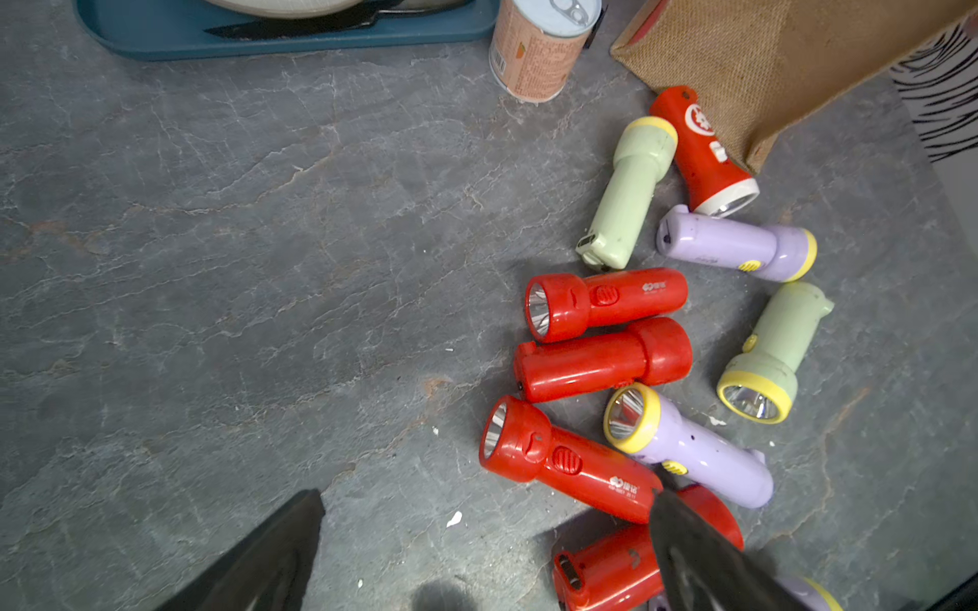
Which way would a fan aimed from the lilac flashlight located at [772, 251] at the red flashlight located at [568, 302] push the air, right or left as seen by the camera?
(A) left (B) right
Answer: A
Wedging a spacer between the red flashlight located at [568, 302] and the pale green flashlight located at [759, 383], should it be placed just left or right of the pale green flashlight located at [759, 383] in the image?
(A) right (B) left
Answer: B
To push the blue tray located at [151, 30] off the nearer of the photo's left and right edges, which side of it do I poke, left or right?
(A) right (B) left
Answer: A
